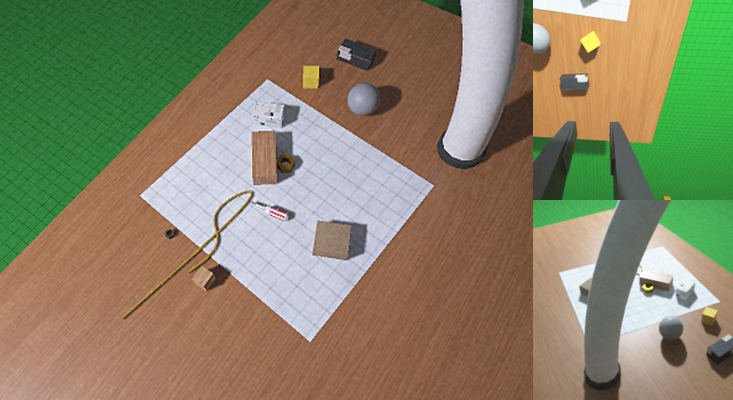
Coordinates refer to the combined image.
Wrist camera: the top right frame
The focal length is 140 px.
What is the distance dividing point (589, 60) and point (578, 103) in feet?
0.49

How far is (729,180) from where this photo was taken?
6.552 ft

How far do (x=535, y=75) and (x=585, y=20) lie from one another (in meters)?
0.22

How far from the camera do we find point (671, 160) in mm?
1699

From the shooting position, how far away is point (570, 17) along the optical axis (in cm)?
32.0

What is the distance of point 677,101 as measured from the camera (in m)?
1.28

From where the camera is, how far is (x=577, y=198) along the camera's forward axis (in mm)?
2015

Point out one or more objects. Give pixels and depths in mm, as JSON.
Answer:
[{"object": "box", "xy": [574, 81], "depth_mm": 374}, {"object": "cube", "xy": [590, 41], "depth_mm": 326}, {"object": "ball", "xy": [534, 38], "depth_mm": 276}]

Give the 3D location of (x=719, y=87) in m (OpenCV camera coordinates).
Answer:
(0.655, -0.098, 1.260)

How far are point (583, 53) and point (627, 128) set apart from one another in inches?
12.03

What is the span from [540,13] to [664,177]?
80.51 inches

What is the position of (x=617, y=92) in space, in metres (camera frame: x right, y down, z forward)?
(-0.050, -0.024, 0.444)

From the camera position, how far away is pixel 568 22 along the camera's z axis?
1.064 feet

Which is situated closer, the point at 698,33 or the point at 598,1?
the point at 598,1

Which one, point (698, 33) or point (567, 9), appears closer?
point (567, 9)

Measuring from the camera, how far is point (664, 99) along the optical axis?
125.7 cm

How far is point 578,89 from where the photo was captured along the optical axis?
1.270 ft
